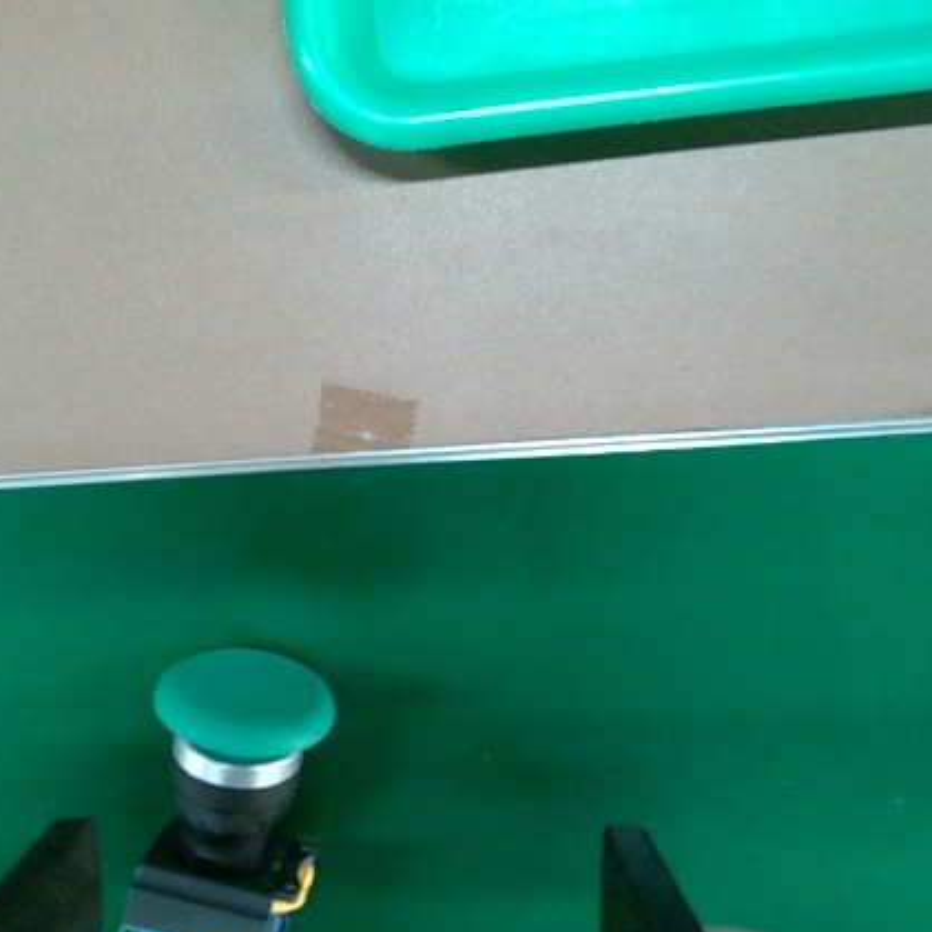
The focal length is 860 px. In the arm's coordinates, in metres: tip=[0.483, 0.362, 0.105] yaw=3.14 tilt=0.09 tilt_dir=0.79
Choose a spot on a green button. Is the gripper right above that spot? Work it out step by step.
Green button: at (249, 707)
Spot straight below the gripper: (378, 755)
Error right in the image ≈ -0.026 m
Error up in the image ≈ 0.018 m
Image right, in the arm's axes = (cos(yaw), sin(yaw)) = (cos(3.14), sin(3.14)) = (-1.000, 0.002)
Image up, in the arm's axes = (-sin(yaw), cos(yaw)) = (-0.002, -1.000)
Move = error right × image right + error up × image up = -0.026 × (-1.000, 0.002) + 0.018 × (-0.002, -1.000) = (0.026, -0.018) m
Goal = tip + move = (0.483, 0.362) + (0.026, -0.018) = (0.509, 0.344) m
Distance to move = √(0.026² + (-0.018)²) = 0.032 m
Lined up (within 0.02 m)? 0.032 ≥ 0.02, so no
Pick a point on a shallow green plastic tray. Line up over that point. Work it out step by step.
Shallow green plastic tray: at (406, 76)
Spot straight below the gripper: (378, 755)
Error right in the image ≈ 0.006 m
Error up in the image ≈ 0.170 m
Image right, in the arm's axes = (cos(yaw), sin(yaw)) = (cos(3.14), sin(3.14)) = (-1.000, 0.002)
Image up, in the arm's axes = (-sin(yaw), cos(yaw)) = (-0.002, -1.000)
Move = error right × image right + error up × image up = 0.006 × (-1.000, 0.002) + 0.170 × (-0.002, -1.000) = (-0.006, -0.170) m
Goal = tip + move = (0.483, 0.362) + (-0.006, -0.170) = (0.477, 0.192) m
Distance to move = √((-0.006)² + (-0.170)²) = 0.170 m
Already lined up (within 0.02 m)? 0.170 ≥ 0.02, so no
